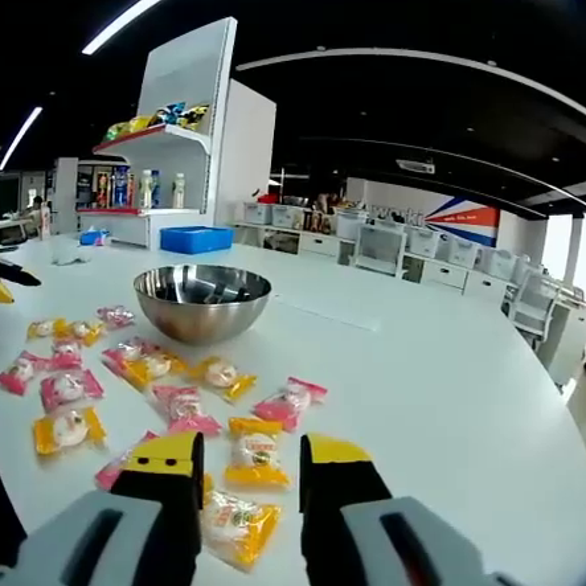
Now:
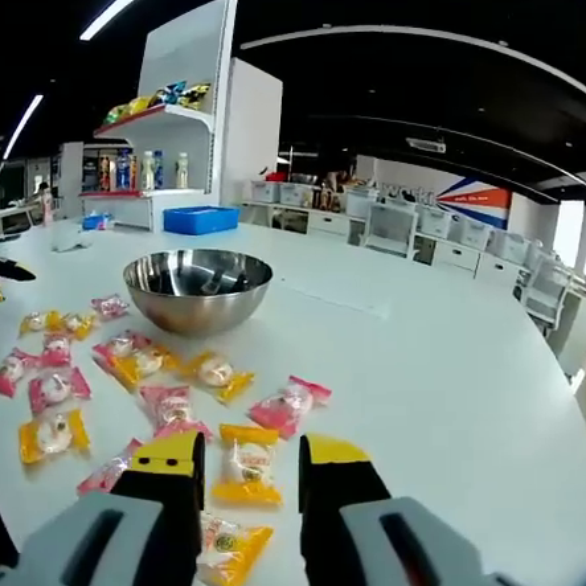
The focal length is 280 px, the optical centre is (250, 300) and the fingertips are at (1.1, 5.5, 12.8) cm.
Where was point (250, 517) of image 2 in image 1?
[261, 498]
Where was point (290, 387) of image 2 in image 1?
[290, 386]
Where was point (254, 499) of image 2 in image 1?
[263, 481]
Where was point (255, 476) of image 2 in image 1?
[264, 461]
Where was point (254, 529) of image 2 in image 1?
[267, 507]
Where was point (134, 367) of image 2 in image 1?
[144, 369]
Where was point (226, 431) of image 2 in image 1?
[235, 424]
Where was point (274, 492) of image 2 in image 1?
[281, 475]
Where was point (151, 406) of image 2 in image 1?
[164, 403]
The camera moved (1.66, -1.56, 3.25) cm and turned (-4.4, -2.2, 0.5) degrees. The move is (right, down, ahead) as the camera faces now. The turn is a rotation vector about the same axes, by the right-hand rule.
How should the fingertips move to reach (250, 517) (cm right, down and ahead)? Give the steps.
In image 1: (261, 498)
Lens distortion: too large to triangulate
Depth by eye ≈ 15.5 cm
Right of the camera ≈ 0.0 cm
Down from the camera ≈ 15.5 cm
From the fingertips = (right, down, depth) − fingertips = (0.0, 15.5, 15.5) − (1.1, 5.5, 12.8) = (-1.1, 10.0, 2.7) cm
If I closed now, would that point be between the fingertips? no
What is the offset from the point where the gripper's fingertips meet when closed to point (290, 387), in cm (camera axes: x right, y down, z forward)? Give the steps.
In image 1: (290, 386)
Lens distortion: small
With the camera's turn undone = (290, 386) rotated by (4.4, 2.2, -0.5) degrees = (301, 363)
Disparity in y = 363 − 387 = -24 px
Pixels from centre = 363 − 300 = 63 px
Depth = (focal length × move down − pixels from centre × move ahead) ÷ disparity = (280 × (-1.56) − 63 × 3.25) ÷ (-24) = (-436.8 − 204.75) ÷ (-24) = -641.55 ÷ (-24) = 26.7 cm
Right of the camera ≈ 4.0 cm
Down from the camera ≈ 8.7 cm
From the fingertips = (right, down, depth) − fingertips = (4.0, 8.7, 26.7) − (1.1, 5.5, 12.8) = (2.9, 3.2, 13.9) cm
If I closed now, would that point be between the fingertips? no
